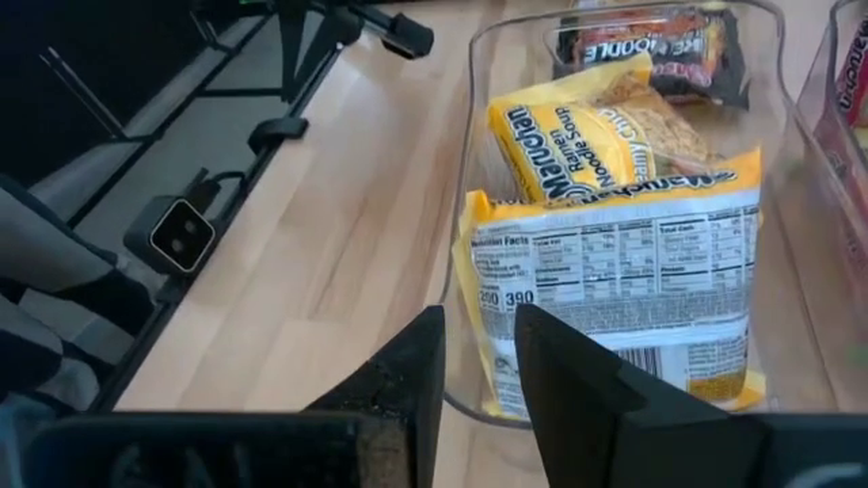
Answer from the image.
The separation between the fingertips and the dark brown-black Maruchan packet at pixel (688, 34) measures 381 millimetres.
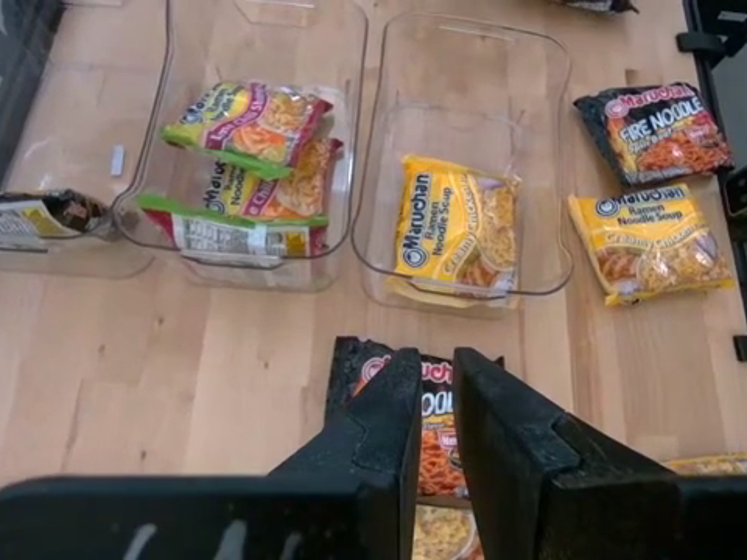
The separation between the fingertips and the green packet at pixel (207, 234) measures 274 millimetres.
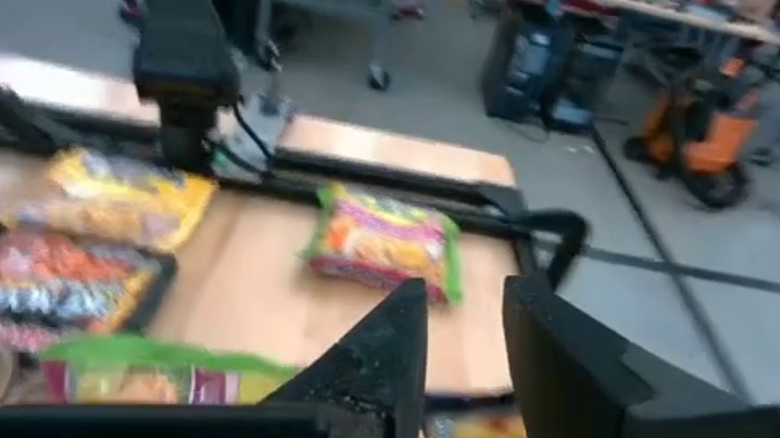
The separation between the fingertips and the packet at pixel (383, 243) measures 374 millimetres.
